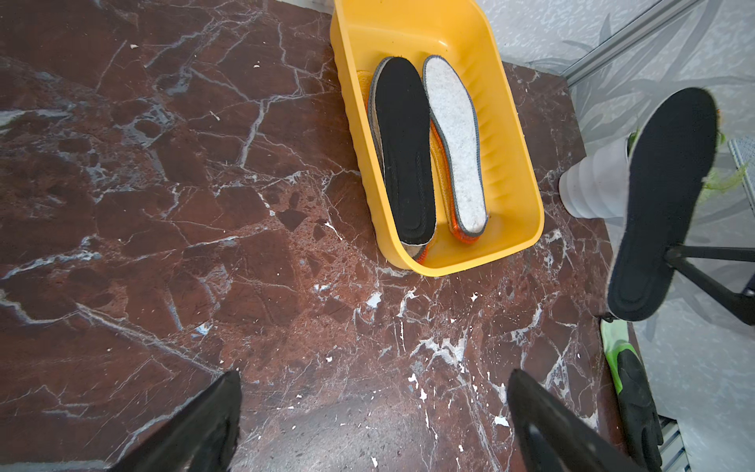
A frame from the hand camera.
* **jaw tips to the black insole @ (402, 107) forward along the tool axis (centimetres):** 31
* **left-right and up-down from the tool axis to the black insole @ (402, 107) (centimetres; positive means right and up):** 3, 7
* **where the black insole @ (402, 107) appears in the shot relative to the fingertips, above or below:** above
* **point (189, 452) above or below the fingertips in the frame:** below
